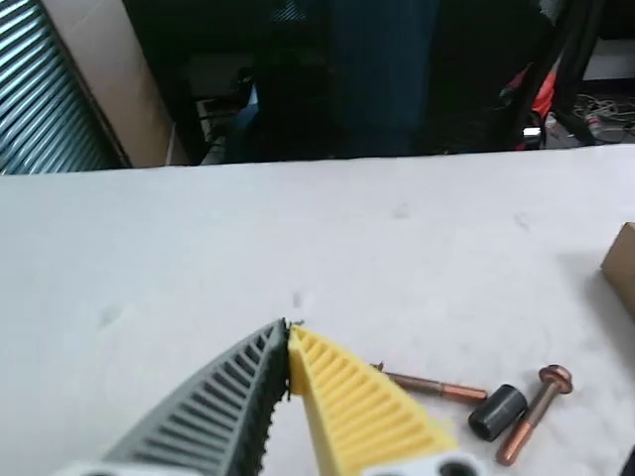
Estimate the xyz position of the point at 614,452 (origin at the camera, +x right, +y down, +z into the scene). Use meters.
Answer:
(0.158, 0.113, 0.237)

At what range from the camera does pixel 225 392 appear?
9.6 centimetres

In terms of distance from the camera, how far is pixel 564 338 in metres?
0.289

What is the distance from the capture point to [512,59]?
75.9 centimetres

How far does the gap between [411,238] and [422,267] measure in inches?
1.26

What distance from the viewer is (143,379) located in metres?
0.297

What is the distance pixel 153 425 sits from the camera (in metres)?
0.085

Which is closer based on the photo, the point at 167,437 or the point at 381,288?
the point at 167,437

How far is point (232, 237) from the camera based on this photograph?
39.1 cm

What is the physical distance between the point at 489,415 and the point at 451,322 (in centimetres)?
6.8

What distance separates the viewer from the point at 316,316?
1.043ft

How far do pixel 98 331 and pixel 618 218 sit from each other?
0.414 metres

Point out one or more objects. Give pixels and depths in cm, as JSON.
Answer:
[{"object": "black sleeve", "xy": [497, 412], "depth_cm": 25.1}]

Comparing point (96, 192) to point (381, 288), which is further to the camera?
point (96, 192)

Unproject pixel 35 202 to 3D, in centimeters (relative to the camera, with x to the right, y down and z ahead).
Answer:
(-29.0, -4.0, 45.9)

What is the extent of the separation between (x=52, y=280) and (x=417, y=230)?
12.06 inches

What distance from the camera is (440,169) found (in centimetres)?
43.2
